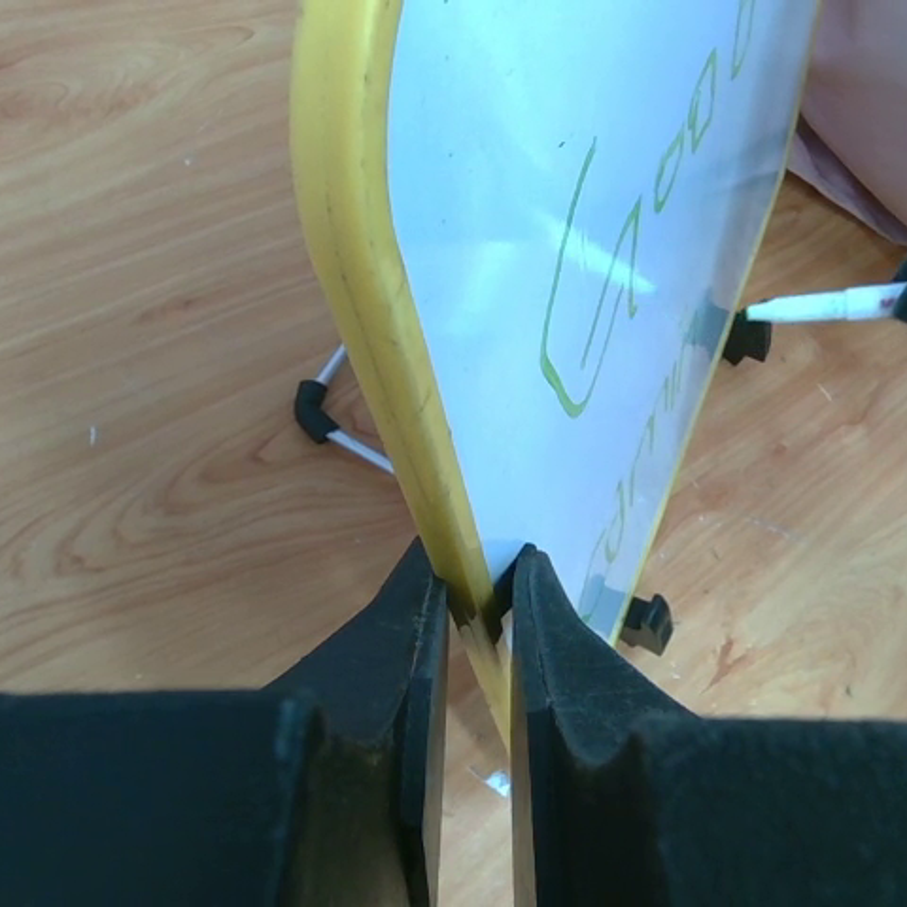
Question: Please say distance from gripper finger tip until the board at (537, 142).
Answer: roughly 7.6 centimeters

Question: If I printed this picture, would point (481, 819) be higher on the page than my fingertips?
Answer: no

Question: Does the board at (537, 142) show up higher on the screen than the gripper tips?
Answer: yes

